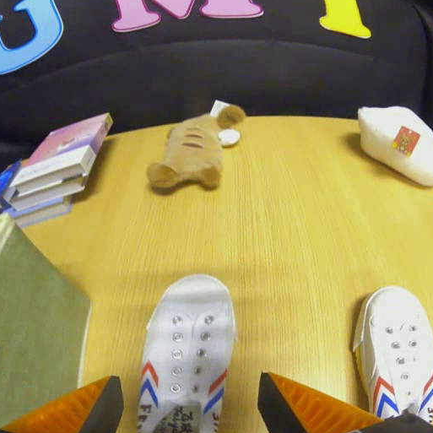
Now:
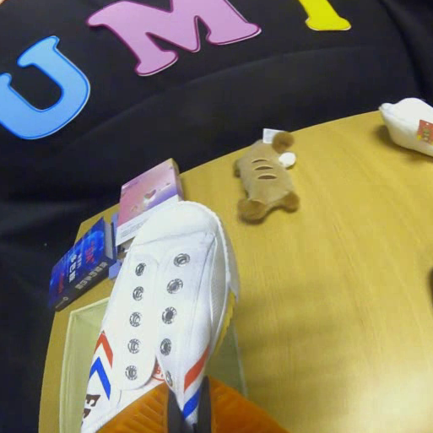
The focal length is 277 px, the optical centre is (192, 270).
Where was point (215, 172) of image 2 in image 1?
[149, 137]
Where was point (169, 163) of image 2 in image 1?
[103, 117]
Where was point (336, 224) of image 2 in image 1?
[254, 215]
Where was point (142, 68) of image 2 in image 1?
[119, 24]
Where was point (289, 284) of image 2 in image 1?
[169, 272]
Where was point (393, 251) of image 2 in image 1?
[316, 261]
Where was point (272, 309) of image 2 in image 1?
[139, 293]
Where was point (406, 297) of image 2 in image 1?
[314, 323]
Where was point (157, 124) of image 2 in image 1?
[112, 79]
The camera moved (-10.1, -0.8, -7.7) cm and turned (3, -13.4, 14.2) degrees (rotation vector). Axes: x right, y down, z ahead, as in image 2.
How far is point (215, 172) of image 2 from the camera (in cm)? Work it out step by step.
Match in image 1: (149, 137)
Lens distortion: too large to triangulate
Depth ≈ 69.6 cm
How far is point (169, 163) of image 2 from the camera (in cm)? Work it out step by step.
Match in image 1: (103, 117)
Lens distortion: too large to triangulate
Depth ≈ 65.1 cm
